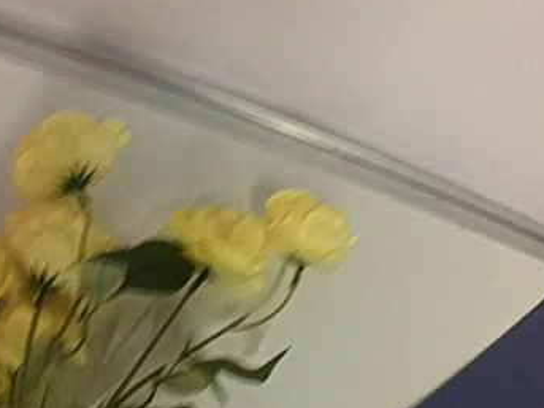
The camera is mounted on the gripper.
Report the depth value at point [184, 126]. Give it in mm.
I'd estimate 349 mm.
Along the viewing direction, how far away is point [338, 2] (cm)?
Its depth is about 30.9 cm.
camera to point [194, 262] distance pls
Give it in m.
About 0.271 m.
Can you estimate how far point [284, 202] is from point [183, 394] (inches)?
roughly 4.8 in
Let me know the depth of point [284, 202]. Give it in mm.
Its depth is about 309 mm.
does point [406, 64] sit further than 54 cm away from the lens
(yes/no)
no
